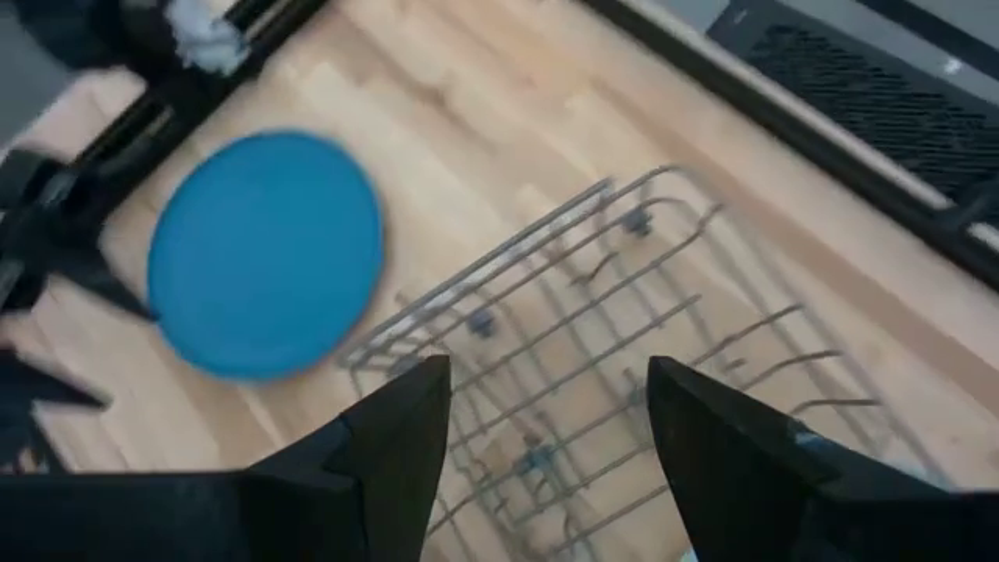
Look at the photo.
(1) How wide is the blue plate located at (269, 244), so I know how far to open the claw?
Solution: Around 25.6 cm.
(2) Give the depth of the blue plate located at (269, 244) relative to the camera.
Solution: Around 51.7 cm.
